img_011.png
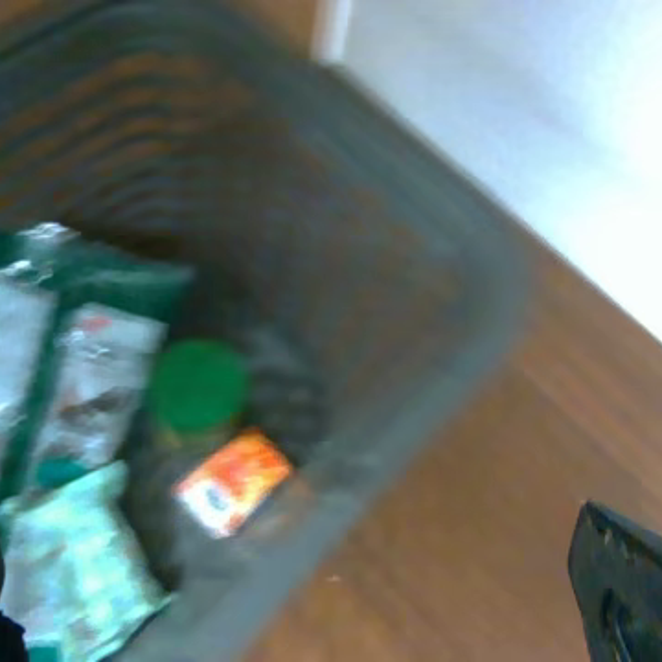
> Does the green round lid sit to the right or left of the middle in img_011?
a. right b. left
b. left
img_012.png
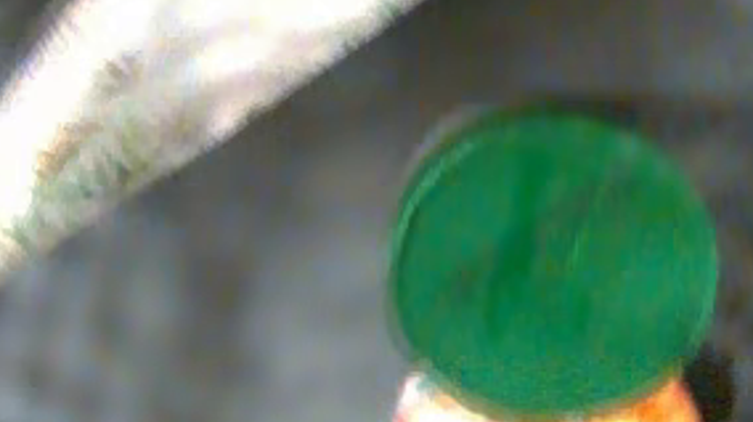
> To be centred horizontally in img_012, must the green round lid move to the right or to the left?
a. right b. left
b. left
